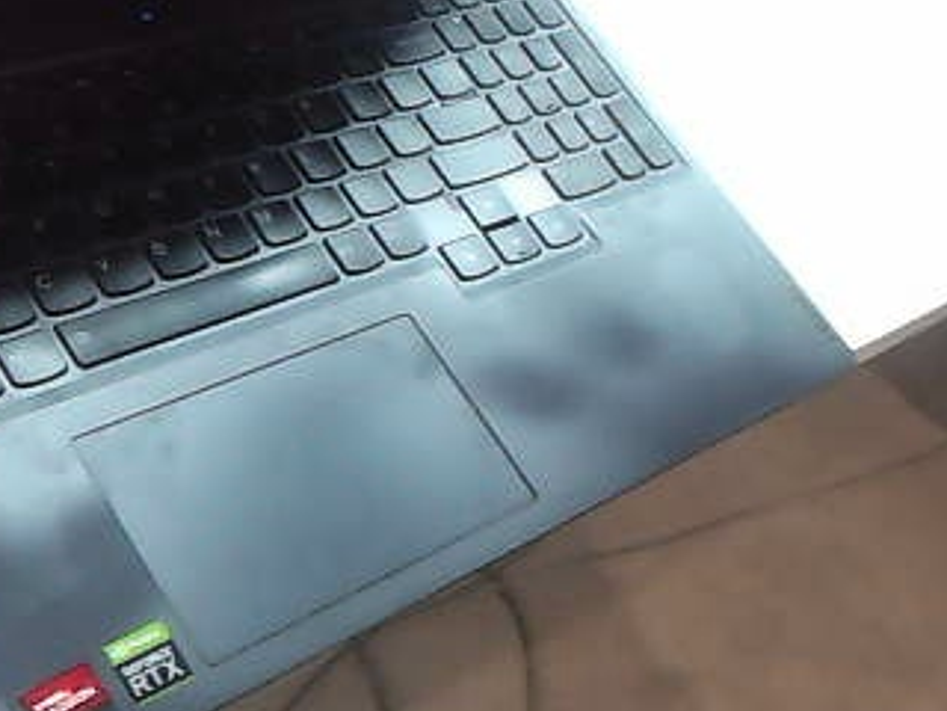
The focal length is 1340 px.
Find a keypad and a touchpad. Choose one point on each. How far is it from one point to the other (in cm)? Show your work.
Keypad: at (125, 182), depth ≈ 42.4 cm
Touchpad: at (300, 478), depth ≈ 39.2 cm
Difference in the image plane ≈ 11.0 cm
Depth difference = 42.4 − 39.2 = 3.2 cm
Straight-line distance = √(difference in the image plane² + depth difference²) = √(11.0² + 3.2²) = 11.5 cm
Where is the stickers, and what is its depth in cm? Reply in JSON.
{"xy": [57, 706], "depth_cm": 33.5}
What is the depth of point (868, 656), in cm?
142.6
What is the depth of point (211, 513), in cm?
37.6
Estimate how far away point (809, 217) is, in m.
0.57
